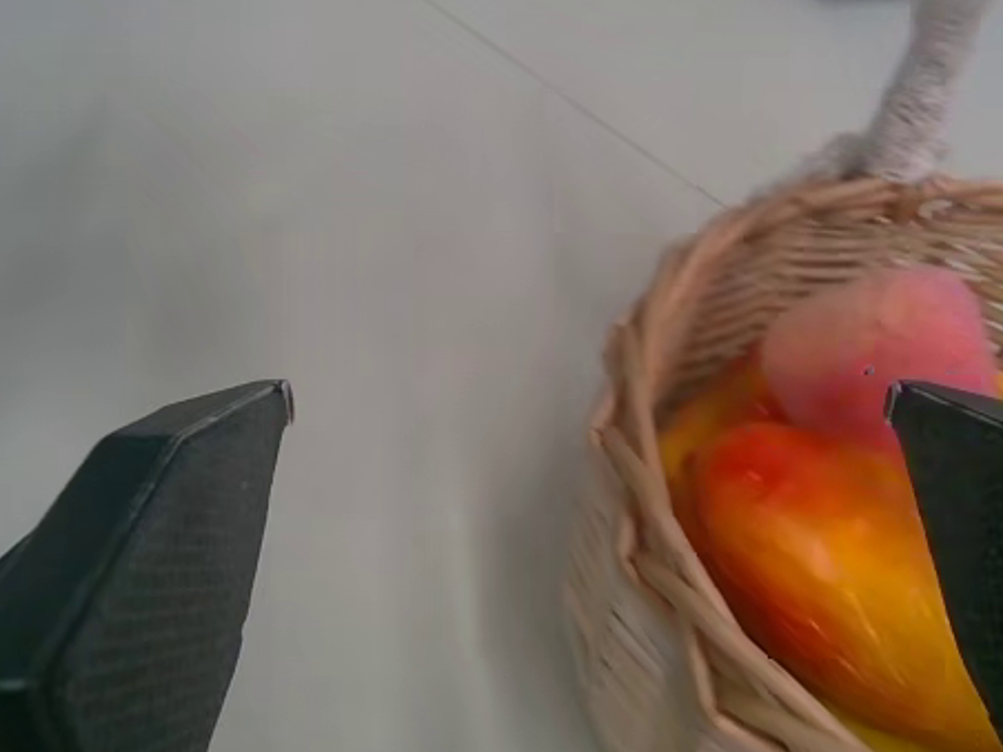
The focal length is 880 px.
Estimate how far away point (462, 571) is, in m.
0.267
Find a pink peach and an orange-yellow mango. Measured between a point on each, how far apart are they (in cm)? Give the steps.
Pink peach: pixel (877, 351), depth: about 22.2 cm
Orange-yellow mango: pixel (822, 564), depth: about 19.1 cm
Gap across the image: about 5.2 cm
Depth gap = 22.2 - 19.1 = 3.1 cm
Total distance = sqrt(gap across the image^2 + depth gap^2) = sqrt(5.2^2 + 3.1^2) = 6.1 cm
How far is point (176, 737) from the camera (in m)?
0.070
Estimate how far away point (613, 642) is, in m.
0.201
